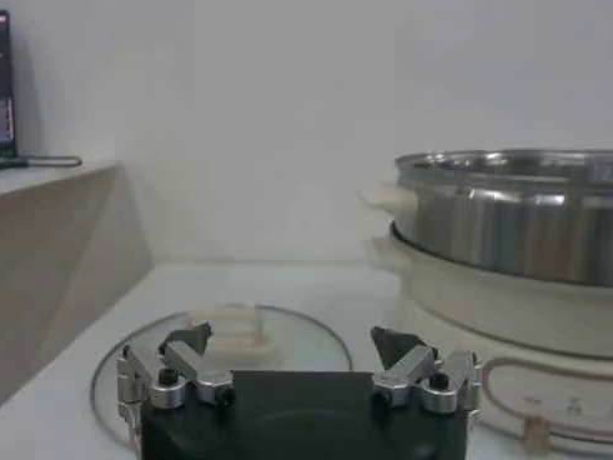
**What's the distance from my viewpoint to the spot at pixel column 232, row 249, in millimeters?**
776 mm.

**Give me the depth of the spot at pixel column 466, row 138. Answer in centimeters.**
71.1 cm.

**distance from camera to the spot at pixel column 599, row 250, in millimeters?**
299 mm.

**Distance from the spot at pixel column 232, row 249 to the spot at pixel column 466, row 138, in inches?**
17.9 in.

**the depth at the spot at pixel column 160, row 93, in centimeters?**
71.0 cm.

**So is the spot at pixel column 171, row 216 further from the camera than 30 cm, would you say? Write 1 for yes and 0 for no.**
1

